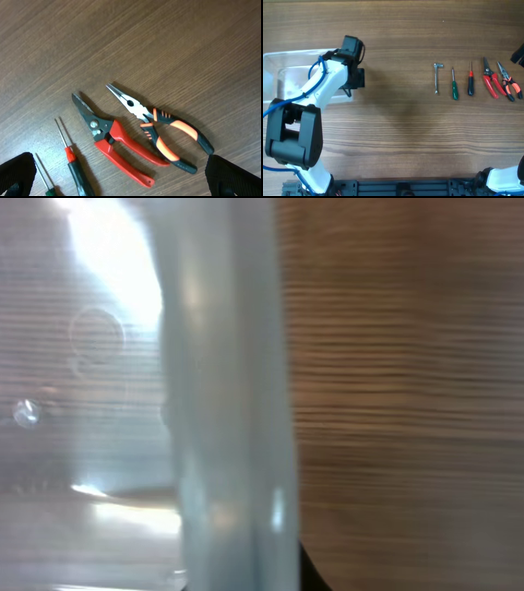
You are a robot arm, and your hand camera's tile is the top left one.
How far off is the orange-handled pliers at (x=183, y=127) from the hand's fingertips?
0.153m.
